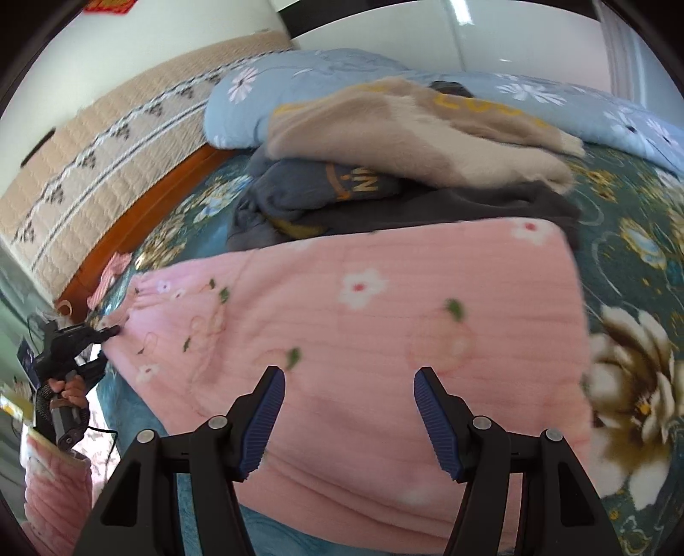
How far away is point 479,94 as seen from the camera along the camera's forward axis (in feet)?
1.38

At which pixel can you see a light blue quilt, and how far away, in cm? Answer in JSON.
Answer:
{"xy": [299, 85], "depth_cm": 57.6}

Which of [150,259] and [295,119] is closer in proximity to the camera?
[295,119]

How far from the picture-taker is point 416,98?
0.35 m

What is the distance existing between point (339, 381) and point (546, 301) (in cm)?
13.3

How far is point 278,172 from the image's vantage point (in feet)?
0.89

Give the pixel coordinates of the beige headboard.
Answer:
[107, 170]

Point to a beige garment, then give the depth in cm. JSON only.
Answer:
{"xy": [409, 137], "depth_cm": 24.9}

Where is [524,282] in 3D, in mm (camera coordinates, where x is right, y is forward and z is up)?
(109, 133, 10)

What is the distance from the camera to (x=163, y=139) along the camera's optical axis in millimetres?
647

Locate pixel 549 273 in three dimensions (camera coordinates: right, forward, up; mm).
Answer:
(128, 127, 15)

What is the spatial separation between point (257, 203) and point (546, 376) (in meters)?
0.32

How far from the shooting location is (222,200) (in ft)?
1.91

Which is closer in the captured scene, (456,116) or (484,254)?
(484,254)

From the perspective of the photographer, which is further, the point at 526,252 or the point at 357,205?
the point at 357,205

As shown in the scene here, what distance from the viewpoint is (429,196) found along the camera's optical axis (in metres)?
0.26

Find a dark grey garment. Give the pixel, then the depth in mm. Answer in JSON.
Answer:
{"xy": [324, 201], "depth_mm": 282}

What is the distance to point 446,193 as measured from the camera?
246 millimetres

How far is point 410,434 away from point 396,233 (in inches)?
5.66

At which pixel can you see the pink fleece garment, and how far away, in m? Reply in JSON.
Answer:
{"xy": [363, 325], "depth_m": 0.163}

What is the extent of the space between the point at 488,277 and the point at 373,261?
0.08 m

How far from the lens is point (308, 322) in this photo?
18.1 centimetres

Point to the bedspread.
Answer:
(632,264)
